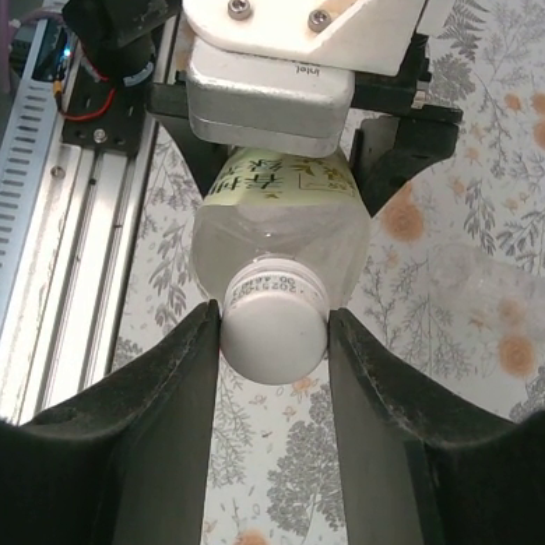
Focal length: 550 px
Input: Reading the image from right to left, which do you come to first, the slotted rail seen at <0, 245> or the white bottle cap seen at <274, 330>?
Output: the white bottle cap
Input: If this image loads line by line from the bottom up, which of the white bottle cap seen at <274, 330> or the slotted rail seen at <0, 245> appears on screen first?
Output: the white bottle cap
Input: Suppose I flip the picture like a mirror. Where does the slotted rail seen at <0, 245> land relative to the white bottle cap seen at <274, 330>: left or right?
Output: right
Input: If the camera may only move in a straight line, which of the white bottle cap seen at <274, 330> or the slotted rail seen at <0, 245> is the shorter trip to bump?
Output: the white bottle cap
